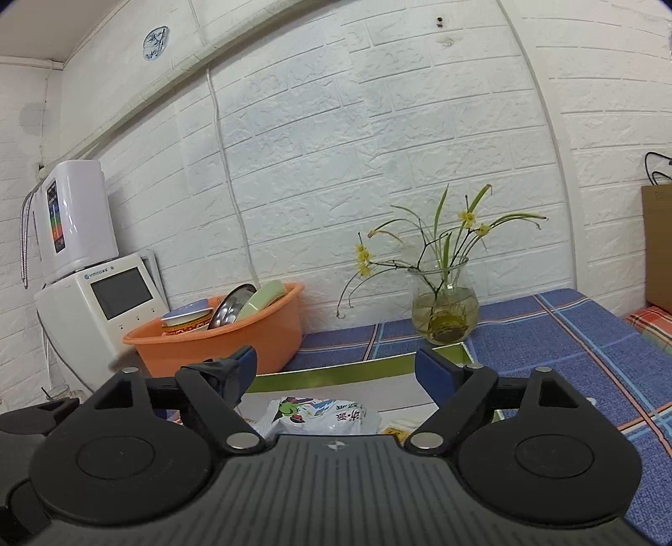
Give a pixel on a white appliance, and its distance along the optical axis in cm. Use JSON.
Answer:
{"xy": [105, 306], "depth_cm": 57.0}

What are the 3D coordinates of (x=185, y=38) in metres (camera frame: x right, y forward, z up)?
(-0.402, 0.583, 0.621)

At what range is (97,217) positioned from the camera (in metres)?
0.623

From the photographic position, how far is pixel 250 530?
33 millimetres

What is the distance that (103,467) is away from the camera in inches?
1.46

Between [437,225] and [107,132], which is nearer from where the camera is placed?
[437,225]

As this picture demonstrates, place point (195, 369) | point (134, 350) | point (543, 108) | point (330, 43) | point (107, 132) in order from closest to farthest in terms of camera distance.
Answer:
point (195, 369), point (543, 108), point (330, 43), point (134, 350), point (107, 132)

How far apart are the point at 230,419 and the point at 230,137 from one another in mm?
683

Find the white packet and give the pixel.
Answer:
[323,415]

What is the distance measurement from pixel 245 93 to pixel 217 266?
15.91 inches

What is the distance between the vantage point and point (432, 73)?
1.610 feet

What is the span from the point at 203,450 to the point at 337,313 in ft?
1.971

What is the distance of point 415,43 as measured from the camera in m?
0.481

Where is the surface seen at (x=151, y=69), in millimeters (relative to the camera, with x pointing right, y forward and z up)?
(-524, 626, 573)

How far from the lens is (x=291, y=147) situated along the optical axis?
594 mm

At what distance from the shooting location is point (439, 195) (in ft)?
1.787

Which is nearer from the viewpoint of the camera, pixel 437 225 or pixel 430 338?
pixel 430 338

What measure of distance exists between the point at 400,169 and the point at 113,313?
697 mm

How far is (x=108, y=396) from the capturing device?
2.55 inches
